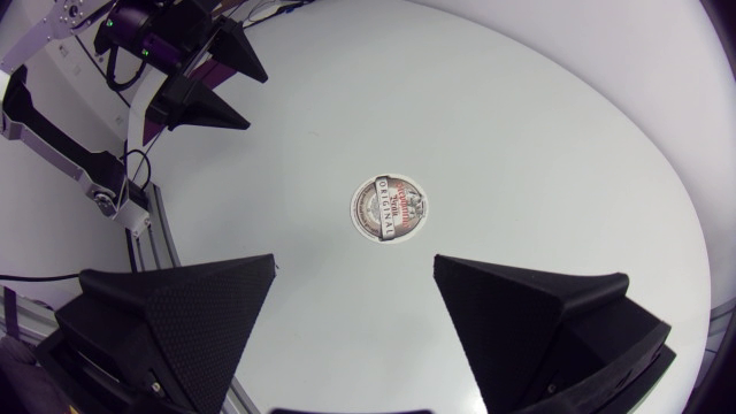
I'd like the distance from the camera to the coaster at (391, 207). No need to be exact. around 13 in
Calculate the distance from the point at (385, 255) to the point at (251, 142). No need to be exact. around 13 in
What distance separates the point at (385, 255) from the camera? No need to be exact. around 12 in
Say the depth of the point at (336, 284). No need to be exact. around 12 in
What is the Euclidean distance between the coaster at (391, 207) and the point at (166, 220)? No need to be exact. around 16 in
